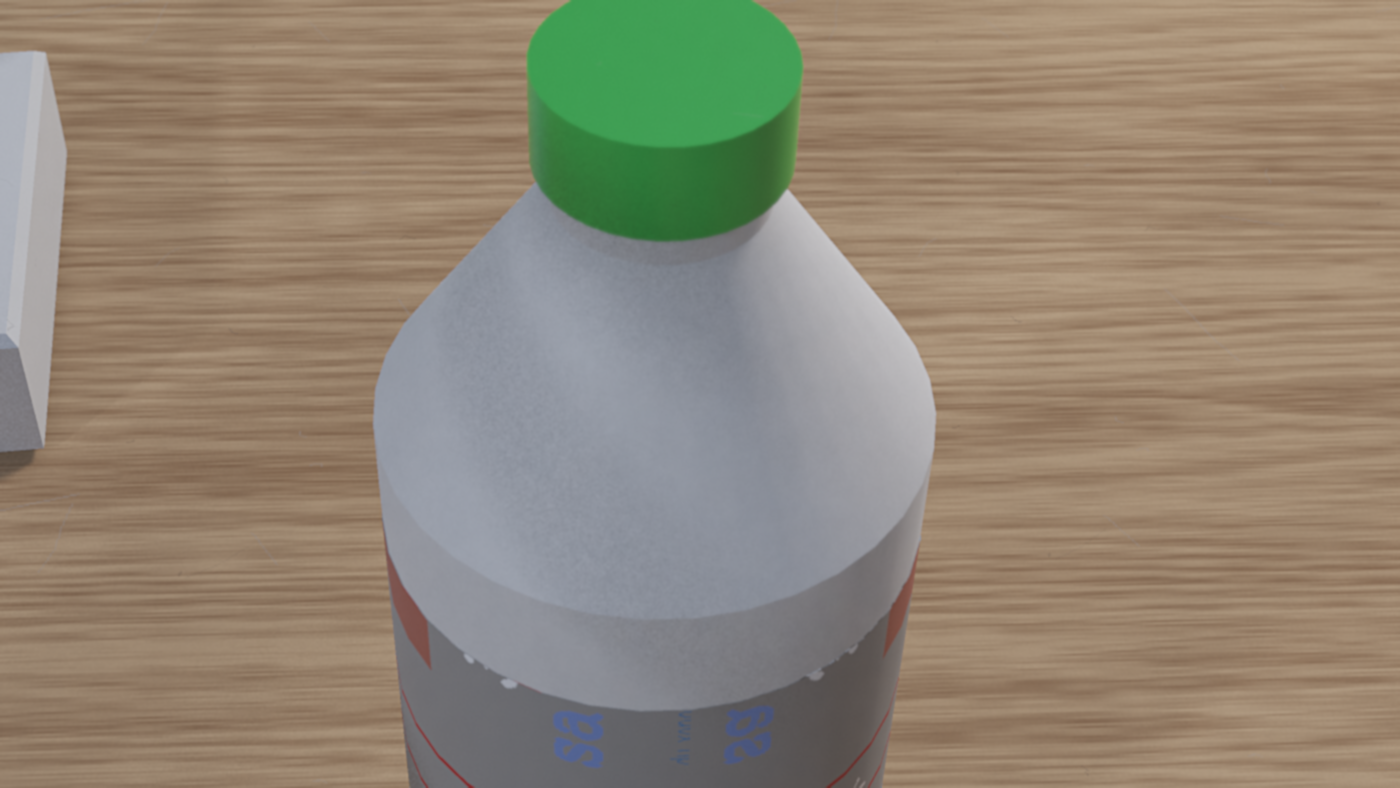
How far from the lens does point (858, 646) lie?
27.6 cm

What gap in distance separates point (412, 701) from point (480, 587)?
0.04 m

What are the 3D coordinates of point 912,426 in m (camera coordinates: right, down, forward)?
(0.026, 0.004, 0.272)

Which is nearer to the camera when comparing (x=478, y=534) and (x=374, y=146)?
(x=478, y=534)

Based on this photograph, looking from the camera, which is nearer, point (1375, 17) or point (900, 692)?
point (900, 692)

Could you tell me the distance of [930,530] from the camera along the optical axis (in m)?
0.43

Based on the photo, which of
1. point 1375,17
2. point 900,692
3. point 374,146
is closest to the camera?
point 900,692

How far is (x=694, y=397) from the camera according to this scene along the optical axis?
0.25 meters

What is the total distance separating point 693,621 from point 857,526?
2.3 cm

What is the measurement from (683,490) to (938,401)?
20.6cm

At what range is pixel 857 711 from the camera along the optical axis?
0.29 metres

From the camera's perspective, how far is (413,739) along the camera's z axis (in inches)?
12.01

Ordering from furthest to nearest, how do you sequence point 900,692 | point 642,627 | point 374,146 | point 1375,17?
1. point 1375,17
2. point 374,146
3. point 900,692
4. point 642,627

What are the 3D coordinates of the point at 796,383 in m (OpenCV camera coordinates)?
(0.011, -0.001, 0.255)

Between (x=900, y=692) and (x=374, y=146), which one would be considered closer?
(x=900, y=692)

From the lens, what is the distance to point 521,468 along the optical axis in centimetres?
25.5

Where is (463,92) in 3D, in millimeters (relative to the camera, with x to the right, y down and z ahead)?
(-55, -70, 517)

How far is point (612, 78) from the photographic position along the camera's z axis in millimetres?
240

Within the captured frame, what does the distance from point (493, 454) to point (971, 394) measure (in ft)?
0.69

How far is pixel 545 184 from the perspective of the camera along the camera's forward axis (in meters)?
0.24

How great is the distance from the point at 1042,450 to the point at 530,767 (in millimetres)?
188

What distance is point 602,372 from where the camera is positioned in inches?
9.82

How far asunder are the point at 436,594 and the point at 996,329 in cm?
22.1
